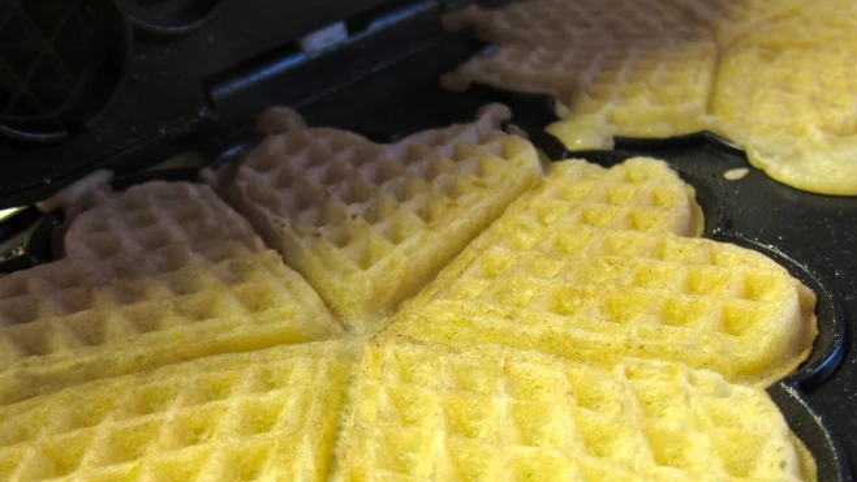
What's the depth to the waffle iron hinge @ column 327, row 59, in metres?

0.334 metres

